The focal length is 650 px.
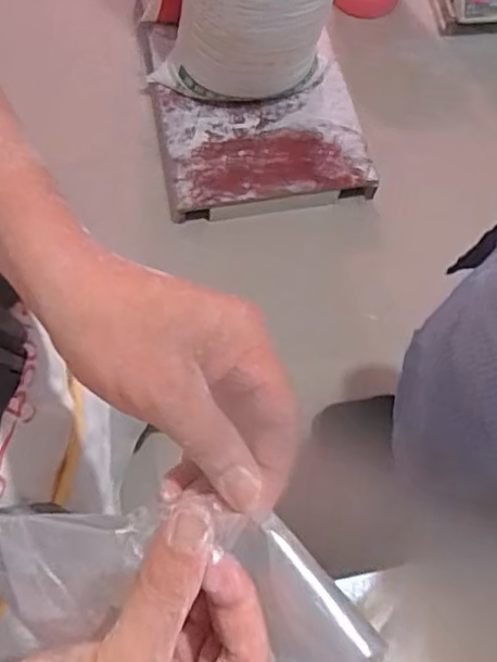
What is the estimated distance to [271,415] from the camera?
1.064 ft

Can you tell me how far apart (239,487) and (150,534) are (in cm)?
4.4

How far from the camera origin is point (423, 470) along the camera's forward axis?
81.4cm

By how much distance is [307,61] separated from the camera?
1.595 metres

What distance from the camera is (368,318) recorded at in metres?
1.715

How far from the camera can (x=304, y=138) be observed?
1701 millimetres

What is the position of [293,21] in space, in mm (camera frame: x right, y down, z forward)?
(103, -698, 1352)

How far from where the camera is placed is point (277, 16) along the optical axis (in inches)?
51.49

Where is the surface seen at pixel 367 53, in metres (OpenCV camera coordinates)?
(0.386, -0.897, 1.968)

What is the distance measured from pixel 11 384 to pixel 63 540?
10.7cm

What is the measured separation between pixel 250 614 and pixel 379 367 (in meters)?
1.384

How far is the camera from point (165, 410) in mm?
304

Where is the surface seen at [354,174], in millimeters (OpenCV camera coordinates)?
(274, -418, 1657)

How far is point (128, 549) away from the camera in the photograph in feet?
1.041

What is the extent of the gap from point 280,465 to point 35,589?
122 mm

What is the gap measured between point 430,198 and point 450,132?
274 mm

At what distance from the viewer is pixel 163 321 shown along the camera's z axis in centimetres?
30.2
